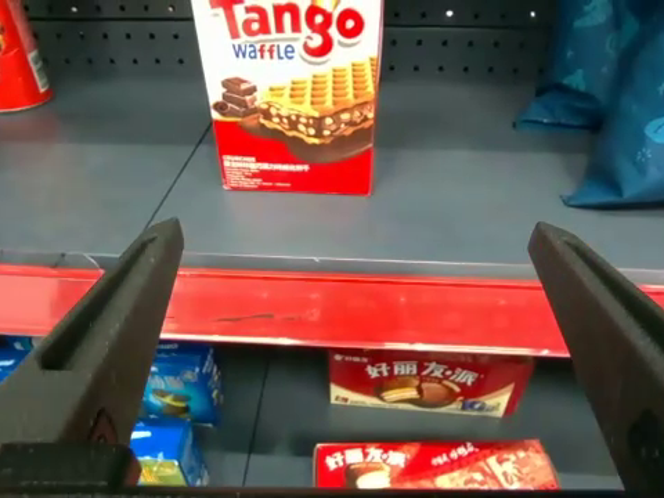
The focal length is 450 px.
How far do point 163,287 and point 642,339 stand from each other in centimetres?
10.5

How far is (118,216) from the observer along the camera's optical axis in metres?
0.286

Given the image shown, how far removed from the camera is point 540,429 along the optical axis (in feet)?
2.034

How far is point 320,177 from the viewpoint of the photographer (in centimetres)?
30.7

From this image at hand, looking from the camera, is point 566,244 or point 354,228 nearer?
point 566,244

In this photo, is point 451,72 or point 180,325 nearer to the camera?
point 180,325

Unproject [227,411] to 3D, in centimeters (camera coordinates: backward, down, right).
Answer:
(-63.7, 23.0, -14.8)

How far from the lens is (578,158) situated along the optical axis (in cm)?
34.4

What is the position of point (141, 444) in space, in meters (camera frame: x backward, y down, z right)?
(-0.466, 0.204, -0.198)

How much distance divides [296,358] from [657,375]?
64.9 centimetres

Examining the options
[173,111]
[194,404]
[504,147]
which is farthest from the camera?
[194,404]

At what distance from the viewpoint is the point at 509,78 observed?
1.614 feet

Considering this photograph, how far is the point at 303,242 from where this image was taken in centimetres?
26.3

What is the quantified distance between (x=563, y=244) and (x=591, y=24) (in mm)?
308

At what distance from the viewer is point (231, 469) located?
57.6cm

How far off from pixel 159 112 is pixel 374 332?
1.007ft

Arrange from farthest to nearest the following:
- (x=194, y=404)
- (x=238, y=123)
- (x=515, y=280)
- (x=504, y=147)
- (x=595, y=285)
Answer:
(x=194, y=404), (x=504, y=147), (x=238, y=123), (x=515, y=280), (x=595, y=285)

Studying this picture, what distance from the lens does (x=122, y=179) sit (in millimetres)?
324

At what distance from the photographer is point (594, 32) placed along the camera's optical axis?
13.17 inches

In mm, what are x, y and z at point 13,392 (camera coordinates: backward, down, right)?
(-72, 23, -51)

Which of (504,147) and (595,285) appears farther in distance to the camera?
(504,147)

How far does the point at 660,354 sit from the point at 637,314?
1.2cm

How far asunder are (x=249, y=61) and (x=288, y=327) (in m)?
0.154
